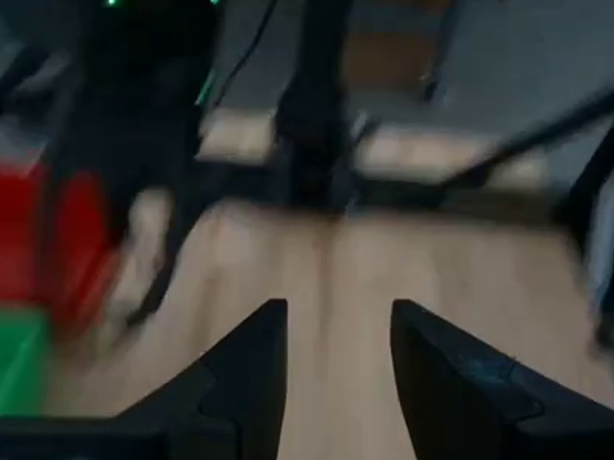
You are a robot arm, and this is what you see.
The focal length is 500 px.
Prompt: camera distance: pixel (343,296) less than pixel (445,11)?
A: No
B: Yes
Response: B

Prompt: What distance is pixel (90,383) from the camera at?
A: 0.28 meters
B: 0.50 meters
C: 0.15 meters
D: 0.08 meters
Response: B

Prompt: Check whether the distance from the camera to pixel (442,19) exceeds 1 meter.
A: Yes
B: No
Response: A

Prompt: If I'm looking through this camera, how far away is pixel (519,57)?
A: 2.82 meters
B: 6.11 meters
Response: A

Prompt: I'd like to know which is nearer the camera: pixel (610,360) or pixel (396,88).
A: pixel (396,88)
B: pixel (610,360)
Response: B

